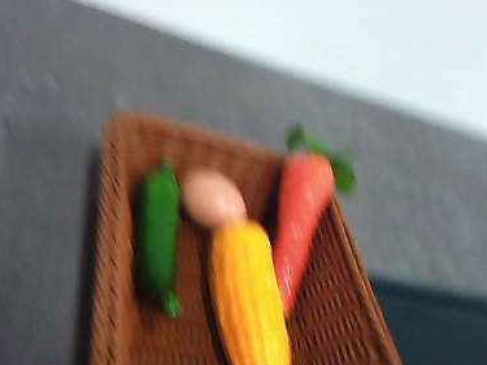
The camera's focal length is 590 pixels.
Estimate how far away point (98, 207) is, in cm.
45.2
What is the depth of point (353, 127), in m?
0.757
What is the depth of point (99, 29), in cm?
64.5
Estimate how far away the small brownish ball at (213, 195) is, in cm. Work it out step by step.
True span ≈ 4.4 cm
Edges: (183, 204), (238, 188)
Span in the image = √((238 - 183)² + (204 - 188)²) = 57 px
Distance from the camera = focal length · true span / span in the image = 590 · 4.4 / 57 = 45.5 cm
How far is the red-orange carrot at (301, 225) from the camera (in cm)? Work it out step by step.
True span ≈ 13.1 cm
Edges: (290, 315), (311, 154)
Span in the image = √((311 - 290)² + (315 - 154)²) = 162 px
Distance from the camera = focal length · true span / span in the image = 590 · 13.1 / 162 = 47.7 cm
